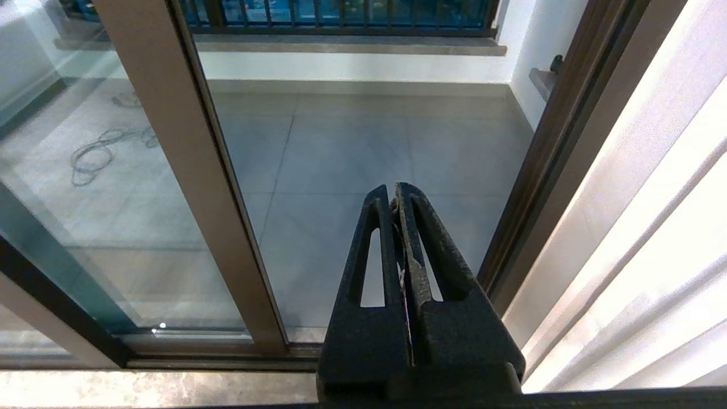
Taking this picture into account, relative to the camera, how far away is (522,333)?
76.1cm

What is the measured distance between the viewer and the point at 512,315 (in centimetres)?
80.9

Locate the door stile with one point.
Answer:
[187,170]

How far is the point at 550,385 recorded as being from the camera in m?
0.716
